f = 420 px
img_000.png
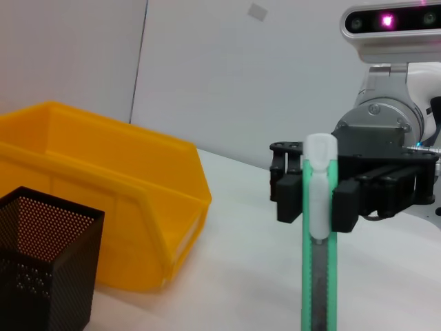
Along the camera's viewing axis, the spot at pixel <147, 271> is thirty-eight centimetres out.
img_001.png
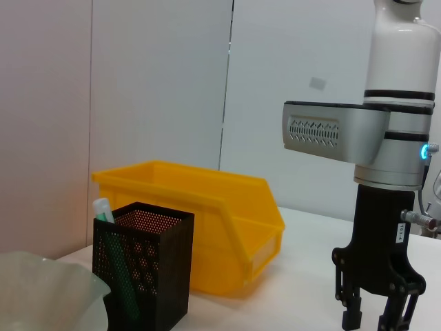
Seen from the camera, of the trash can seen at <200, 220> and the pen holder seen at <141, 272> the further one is the trash can.
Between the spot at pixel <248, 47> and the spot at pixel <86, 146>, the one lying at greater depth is the spot at pixel <248, 47>.
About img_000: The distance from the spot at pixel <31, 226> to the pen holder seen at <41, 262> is nine centimetres.
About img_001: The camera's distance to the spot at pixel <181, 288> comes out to forty-two centimetres.
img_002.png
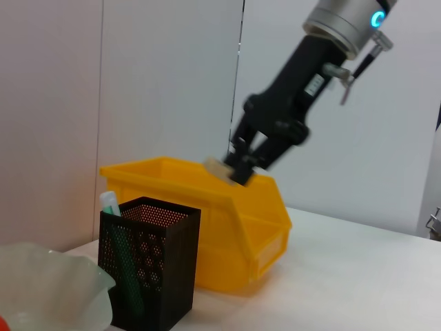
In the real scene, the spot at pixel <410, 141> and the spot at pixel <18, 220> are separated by sixty-seven centimetres, point to point.
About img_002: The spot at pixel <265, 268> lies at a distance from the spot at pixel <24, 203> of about twenty-nine centimetres.
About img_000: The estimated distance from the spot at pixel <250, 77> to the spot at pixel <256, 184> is twenty centimetres.
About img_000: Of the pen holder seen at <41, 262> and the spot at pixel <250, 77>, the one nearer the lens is the pen holder seen at <41, 262>.
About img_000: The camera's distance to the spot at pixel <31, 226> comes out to thirty-four centimetres.
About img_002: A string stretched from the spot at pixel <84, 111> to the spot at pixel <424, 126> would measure sixty centimetres.
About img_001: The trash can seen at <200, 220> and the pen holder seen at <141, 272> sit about eleven centimetres from each other.
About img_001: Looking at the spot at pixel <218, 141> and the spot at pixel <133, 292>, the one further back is the spot at pixel <218, 141>.
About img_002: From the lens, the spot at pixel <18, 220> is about forty-nine centimetres away.
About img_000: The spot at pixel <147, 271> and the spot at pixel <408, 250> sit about forty-one centimetres from each other.
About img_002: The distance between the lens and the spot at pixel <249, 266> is forty-six centimetres.
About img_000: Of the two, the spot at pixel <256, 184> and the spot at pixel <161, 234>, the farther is the spot at pixel <256, 184>.
